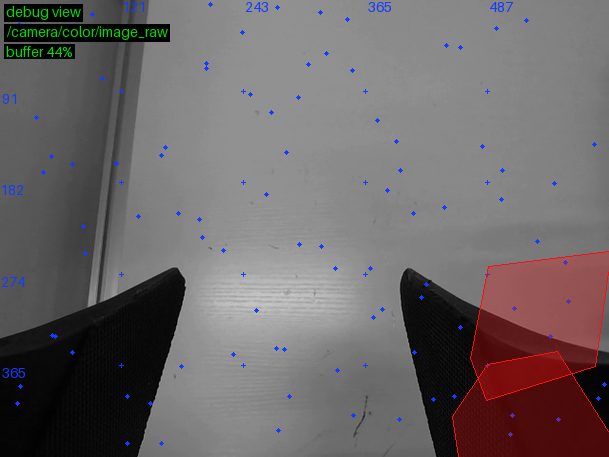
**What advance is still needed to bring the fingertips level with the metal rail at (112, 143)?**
Projected onto the approach axis, the distance from the fingertips to the metal rail at (112, 143) comes to 312 mm.

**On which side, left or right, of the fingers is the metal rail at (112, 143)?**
To center on the metal rail at (112, 143), the arm must translate left.

